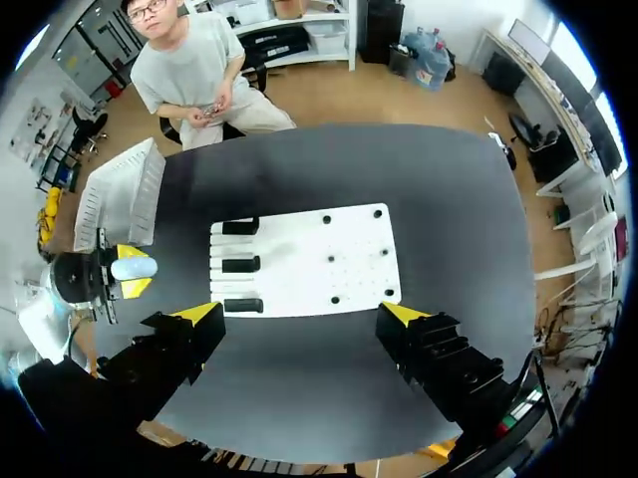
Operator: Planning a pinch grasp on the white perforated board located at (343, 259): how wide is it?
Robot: around 156mm
